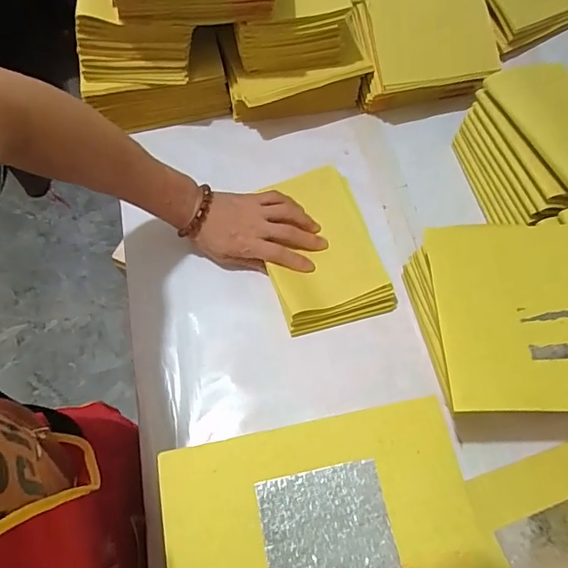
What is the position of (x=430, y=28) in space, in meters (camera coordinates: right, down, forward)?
(0.183, -0.319, 0.582)

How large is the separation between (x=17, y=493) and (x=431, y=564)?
0.912 ft

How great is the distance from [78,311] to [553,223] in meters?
1.352

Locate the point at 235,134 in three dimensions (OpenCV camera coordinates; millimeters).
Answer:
(-62, -195, 619)

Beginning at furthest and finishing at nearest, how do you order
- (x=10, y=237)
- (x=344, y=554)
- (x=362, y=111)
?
(x=10, y=237) > (x=362, y=111) > (x=344, y=554)

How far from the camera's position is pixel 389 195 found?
57.6cm

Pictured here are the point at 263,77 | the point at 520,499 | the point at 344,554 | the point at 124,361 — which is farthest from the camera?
the point at 124,361

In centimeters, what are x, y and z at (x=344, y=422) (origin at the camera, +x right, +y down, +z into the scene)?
(4.9, 11.2, 38.3)

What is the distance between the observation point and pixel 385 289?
490mm

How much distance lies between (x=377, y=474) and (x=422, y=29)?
524 millimetres

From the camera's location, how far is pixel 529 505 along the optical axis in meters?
0.433

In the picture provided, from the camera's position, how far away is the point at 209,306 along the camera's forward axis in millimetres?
515

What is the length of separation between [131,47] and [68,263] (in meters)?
1.174

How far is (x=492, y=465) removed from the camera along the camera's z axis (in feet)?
1.486

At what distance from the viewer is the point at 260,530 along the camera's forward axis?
0.354 metres

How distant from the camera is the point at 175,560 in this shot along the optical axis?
34.3 centimetres

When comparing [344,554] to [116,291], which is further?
[116,291]

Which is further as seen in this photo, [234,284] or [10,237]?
[10,237]

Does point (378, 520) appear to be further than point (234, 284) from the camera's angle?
No

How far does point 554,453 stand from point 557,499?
0.135ft

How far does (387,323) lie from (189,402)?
22.2cm

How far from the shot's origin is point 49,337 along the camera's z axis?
143.7cm

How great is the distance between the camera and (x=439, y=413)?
0.387 m
